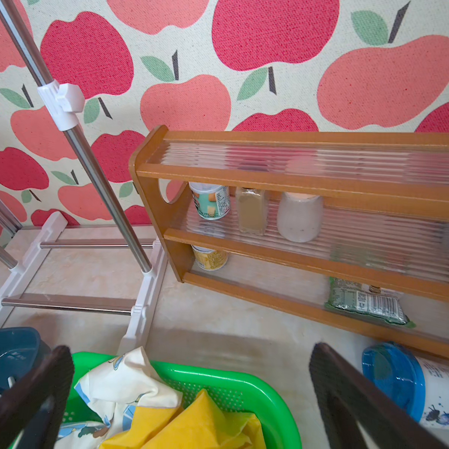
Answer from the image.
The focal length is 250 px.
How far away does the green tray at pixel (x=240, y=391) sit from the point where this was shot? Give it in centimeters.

33.8 cm

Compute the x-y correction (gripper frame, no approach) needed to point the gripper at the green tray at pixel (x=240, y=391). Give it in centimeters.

Right by 6.8 cm; down by 26.1 cm

